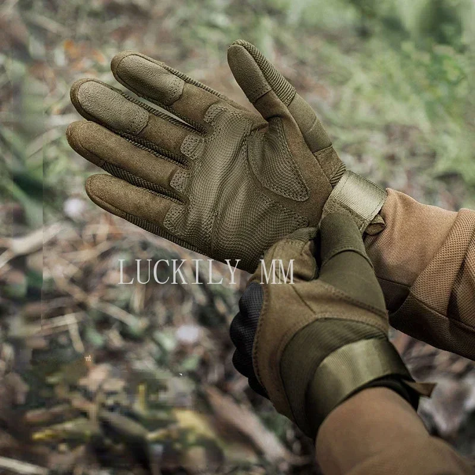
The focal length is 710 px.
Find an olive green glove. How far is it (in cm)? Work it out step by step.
Location: (211, 156)
Edge pixels: (73, 123), (380, 203)
Span in pixels = √((380 − 73)² + (203 − 123)²) = 317 px
Real span ≈ 24.9 cm
Depth = focal length × real span / span in pixels = 710 × 24.9 / 317 = 55.8 cm
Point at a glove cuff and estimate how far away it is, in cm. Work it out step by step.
Location: (354, 376)
Edge pixels: (297, 421), (399, 356)
Span in pixels = √((399 − 297)² + (421 − 356)²) = 121 px
Real span ≈ 7.2 cm
Depth = focal length × real span / span in pixels = 710 × 7.2 / 121 = 42.2 cm
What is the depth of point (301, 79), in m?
0.73
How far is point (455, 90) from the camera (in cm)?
73.0
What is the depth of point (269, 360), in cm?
45.4
